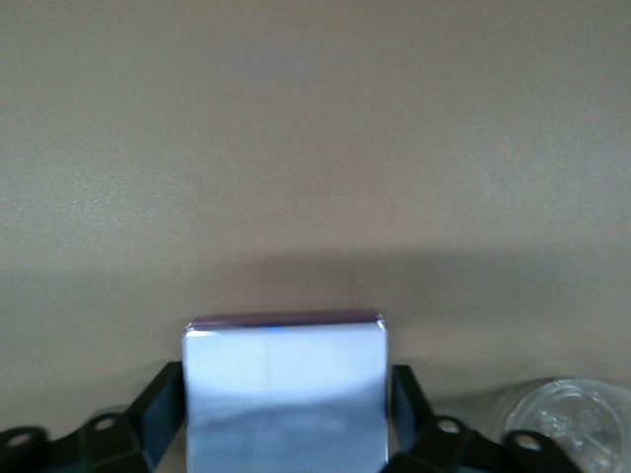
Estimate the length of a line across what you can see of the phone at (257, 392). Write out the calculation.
True size ≈ 7.3 cm
Edges: (186, 392), (385, 392)
Apparent size = 385 - 186 = 199 px
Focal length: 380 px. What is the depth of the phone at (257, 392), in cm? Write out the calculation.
Distance from the camera = focal length * true size / apparent size = 380 * 7.3 / 199 = 13.9 cm
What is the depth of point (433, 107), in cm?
16.3
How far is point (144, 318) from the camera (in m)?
0.153
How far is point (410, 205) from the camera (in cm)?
16.2
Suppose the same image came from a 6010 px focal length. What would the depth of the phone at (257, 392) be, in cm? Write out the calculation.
Distance from the camera = focal length * true size / apparent size = 6010 * 7.3 / 199 = 220.5 cm
